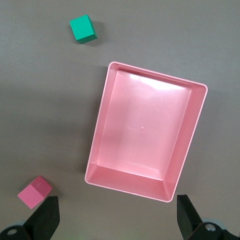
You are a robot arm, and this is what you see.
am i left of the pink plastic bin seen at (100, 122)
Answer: No.
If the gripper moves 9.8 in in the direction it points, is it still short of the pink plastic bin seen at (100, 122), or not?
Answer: Yes.
